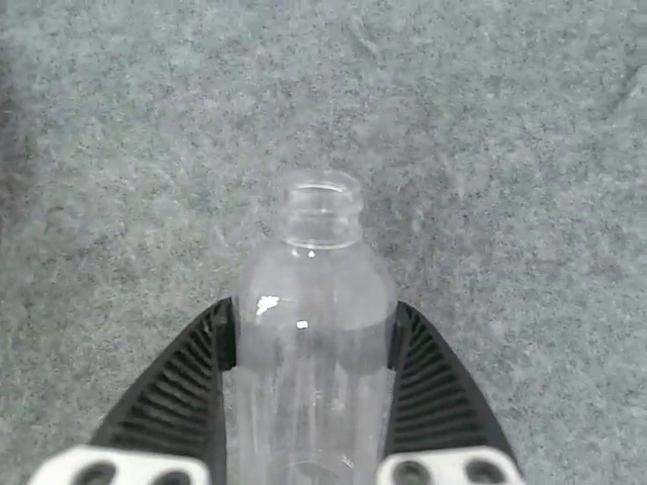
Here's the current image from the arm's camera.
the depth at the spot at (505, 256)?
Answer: 23.3 cm
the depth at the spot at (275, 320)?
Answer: 12.5 cm
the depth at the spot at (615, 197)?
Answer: 24.2 cm
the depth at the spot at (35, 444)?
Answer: 20.6 cm
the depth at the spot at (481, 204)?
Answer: 23.8 cm
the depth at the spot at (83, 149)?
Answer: 23.3 cm
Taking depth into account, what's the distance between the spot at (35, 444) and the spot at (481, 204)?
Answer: 24.0 cm
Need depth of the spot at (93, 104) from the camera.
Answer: 23.8 cm
